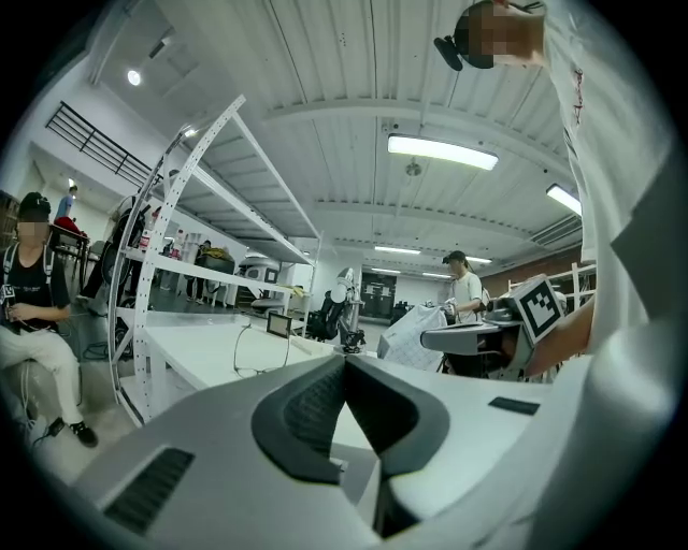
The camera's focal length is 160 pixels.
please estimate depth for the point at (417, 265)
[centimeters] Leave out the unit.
434.7
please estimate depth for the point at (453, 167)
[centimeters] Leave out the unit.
175.3
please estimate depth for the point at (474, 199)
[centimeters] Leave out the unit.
220.8
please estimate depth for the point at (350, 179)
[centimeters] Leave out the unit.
245.9
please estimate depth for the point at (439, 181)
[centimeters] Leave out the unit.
208.7
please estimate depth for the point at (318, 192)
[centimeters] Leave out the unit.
291.9
